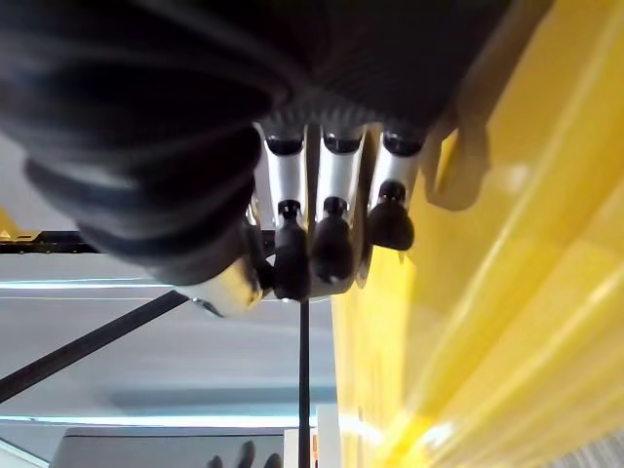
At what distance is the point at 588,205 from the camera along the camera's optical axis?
0.080 meters

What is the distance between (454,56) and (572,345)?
0.092 meters

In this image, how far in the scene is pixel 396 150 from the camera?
103 millimetres

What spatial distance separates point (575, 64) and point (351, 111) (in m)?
0.054

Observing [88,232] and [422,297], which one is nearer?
[88,232]

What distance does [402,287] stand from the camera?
180mm

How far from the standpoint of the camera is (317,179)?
120 mm

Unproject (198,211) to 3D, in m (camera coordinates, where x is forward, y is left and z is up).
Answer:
(0.066, 0.021, 0.008)

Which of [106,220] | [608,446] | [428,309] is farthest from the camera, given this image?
[428,309]

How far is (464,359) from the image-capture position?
0.140 meters

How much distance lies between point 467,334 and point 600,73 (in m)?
0.097

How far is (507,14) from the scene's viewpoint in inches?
3.17

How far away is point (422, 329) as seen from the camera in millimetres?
157

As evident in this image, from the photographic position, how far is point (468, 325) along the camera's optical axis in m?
0.125

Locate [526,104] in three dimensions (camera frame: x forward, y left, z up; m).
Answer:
(0.088, -0.066, 0.041)

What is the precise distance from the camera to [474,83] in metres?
0.105

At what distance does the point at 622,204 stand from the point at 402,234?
0.056 m

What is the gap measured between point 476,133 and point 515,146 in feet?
0.056

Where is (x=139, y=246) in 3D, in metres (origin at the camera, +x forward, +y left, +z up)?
(0.072, 0.037, 0.001)

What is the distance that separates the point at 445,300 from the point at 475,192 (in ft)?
0.165

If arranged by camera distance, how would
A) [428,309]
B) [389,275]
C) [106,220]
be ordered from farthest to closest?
[389,275] > [428,309] > [106,220]
